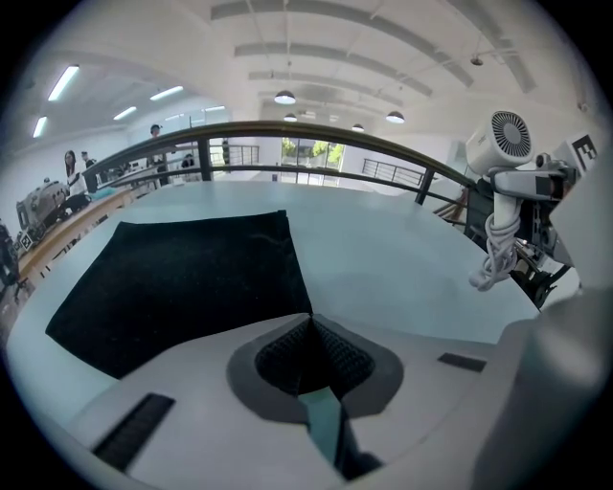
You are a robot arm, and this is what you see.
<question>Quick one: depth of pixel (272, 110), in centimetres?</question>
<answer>455.1 centimetres.</answer>
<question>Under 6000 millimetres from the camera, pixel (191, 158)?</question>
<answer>Yes.</answer>
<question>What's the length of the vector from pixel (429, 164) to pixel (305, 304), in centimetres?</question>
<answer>116.5 centimetres.</answer>
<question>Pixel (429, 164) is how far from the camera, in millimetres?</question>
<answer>733 millimetres.</answer>
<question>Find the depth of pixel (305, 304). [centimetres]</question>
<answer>14.5 centimetres.</answer>
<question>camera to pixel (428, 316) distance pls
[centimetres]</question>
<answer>14.0 centimetres.</answer>
